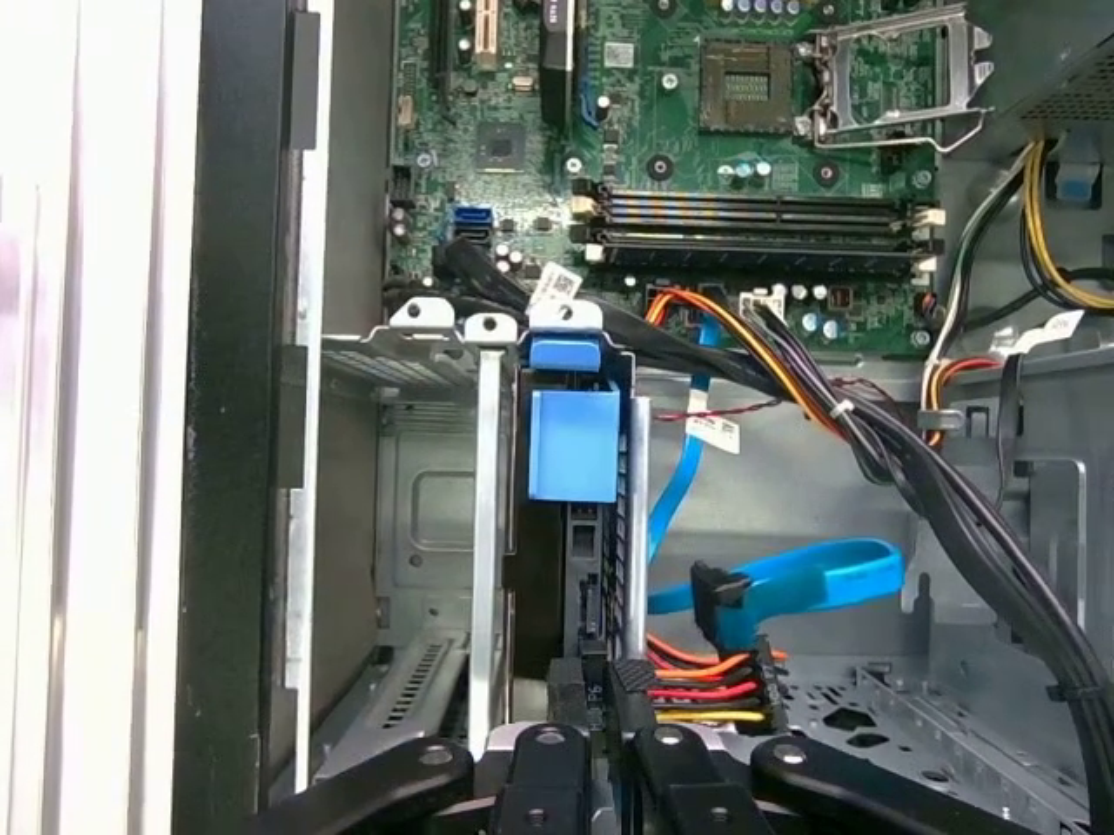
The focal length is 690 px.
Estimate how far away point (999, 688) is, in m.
0.262
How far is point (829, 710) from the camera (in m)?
0.279
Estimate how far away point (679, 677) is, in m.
0.168
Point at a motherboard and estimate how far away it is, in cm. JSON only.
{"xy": [620, 140], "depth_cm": 30.8}
